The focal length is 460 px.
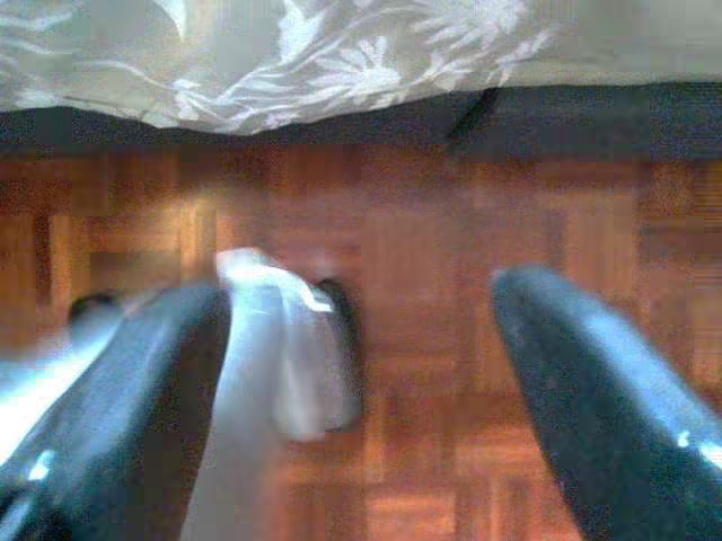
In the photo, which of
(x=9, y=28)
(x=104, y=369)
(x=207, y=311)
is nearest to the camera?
(x=104, y=369)

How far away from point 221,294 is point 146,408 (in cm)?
3.8

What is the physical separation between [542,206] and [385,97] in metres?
0.38

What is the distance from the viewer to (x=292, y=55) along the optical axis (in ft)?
1.01

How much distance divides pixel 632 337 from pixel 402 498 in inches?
27.78

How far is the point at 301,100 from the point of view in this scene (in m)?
0.35

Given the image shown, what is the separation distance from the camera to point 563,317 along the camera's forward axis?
74 mm

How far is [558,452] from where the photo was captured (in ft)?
0.25

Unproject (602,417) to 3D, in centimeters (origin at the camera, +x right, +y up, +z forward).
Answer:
(3.6, -2.2, 6.4)

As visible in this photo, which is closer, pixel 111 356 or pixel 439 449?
pixel 111 356

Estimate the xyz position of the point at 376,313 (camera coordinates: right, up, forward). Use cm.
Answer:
(2.8, -6.9, 66.1)

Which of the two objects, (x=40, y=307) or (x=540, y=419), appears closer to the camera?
(x=540, y=419)

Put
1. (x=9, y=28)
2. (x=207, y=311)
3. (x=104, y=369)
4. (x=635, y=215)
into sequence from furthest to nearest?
(x=635, y=215)
(x=9, y=28)
(x=207, y=311)
(x=104, y=369)

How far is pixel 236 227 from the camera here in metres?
0.66

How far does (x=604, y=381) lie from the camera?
2.49 inches

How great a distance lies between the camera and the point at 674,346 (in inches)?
26.14

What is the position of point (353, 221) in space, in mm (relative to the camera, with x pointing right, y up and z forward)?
(-5, 66, 655)

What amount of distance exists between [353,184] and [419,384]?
312 mm

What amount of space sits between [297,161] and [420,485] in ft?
1.70

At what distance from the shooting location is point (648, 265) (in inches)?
25.80

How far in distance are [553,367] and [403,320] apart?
0.59 meters

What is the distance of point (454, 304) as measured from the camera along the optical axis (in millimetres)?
660

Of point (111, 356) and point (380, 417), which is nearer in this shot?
point (111, 356)
